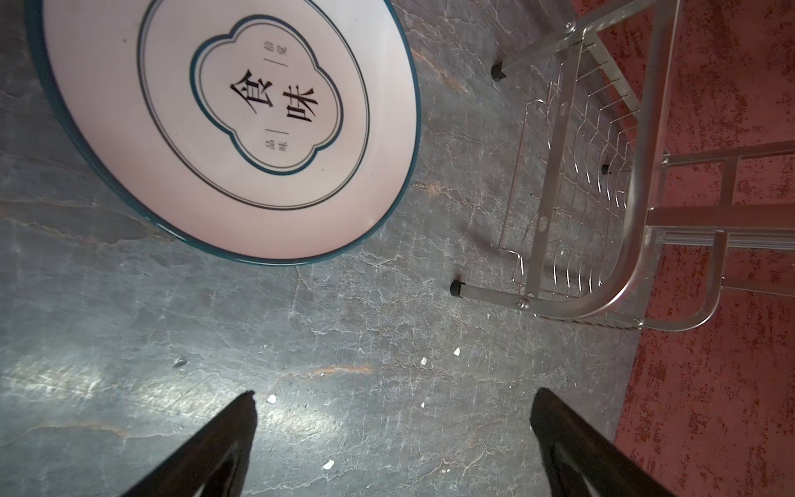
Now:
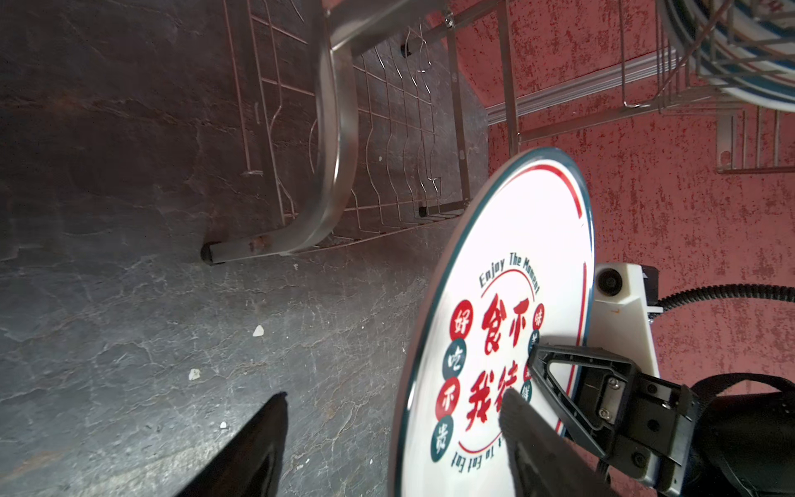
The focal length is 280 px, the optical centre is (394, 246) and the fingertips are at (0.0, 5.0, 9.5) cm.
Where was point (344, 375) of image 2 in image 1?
[488, 418]
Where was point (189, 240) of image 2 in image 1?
[448, 275]
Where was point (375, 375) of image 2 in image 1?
[505, 434]
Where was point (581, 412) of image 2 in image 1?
out of view
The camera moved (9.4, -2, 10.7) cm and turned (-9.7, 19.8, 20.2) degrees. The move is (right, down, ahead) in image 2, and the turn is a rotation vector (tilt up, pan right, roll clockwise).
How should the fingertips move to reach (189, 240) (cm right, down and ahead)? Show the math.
Same point in image 1: (448, 275)
Lens distortion: small
Corrected for the turn = (448, 275) rotated by (9.7, -19.8, -20.2) degrees = (350, 225)
Shift in x = 350 − 189 = 161 px
Pixels from centre = 350 − 394 = -44 px
Depth = (focal length × move right − pixels from centre × move ahead) ÷ shift = (280 × 9.4 − (-44) × 10.7) ÷ 161 = (2632 − (-470.8)) ÷ 161 = 3102.8 ÷ 161 = 19.3 cm
Right of the camera = (x − centre x) × depth ÷ focal length = (189 − 394) × 19.3 ÷ 280 = -14.1 cm
Down from the camera = (y − centre y) × depth ÷ focal length = (240 − 246) × 19.3 ÷ 280 = -0.4 cm
Offset = (right, down, depth) − fingertips = (-14.1, -0.4, 19.3) − (0.0, 5.0, 9.5) = (-14.1, -5.4, 9.8) cm
If I closed now, would that point be between the fingertips? no
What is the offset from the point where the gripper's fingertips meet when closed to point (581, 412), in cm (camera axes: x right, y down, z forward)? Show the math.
Same point in image 1: out of view, so can't triangulate
Depth ≈ 19.8 cm
Right of the camera ≈ 13.2 cm
Down from the camera ≈ 11.0 cm
Offset = (right, down, depth) − fingertips = (13.2, 11.0, 19.8) − (0.0, 5.0, 9.5) = (13.2, 6.0, 10.3) cm
If I closed now, would that point be between the fingertips? no
